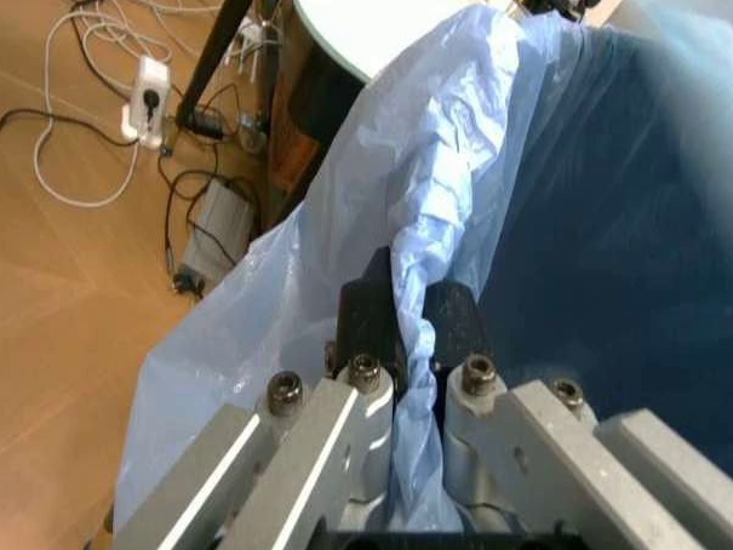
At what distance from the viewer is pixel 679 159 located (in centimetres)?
17.4

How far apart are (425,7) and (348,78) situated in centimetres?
14.2

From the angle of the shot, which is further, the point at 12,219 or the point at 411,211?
the point at 12,219

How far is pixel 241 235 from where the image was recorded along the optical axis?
3.460 ft

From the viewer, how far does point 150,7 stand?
1291 mm

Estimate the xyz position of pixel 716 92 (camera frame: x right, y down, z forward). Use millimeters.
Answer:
(145, -57, 161)

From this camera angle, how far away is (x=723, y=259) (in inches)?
7.10

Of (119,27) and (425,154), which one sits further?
(119,27)

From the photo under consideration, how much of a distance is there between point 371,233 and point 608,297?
15.1 centimetres

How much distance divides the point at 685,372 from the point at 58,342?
3.015 feet

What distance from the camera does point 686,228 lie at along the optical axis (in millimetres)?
184

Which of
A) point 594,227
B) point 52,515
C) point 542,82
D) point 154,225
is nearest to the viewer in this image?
point 542,82

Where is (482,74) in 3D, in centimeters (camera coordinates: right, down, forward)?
(3.5, -4.5, 11.6)

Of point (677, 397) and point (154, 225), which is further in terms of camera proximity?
point (154, 225)

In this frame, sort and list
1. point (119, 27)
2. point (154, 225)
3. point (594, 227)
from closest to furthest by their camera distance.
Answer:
point (594, 227) → point (154, 225) → point (119, 27)

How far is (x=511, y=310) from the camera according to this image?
0.225m

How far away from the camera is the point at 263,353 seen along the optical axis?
0.152 m

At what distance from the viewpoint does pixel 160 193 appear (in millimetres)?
1013

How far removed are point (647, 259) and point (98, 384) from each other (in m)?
0.869

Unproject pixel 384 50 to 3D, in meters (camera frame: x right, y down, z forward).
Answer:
(0.010, -0.090, 0.208)

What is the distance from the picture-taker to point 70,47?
3.392ft

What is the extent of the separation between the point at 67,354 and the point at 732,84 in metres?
0.933

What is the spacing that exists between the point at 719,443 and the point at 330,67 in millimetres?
243
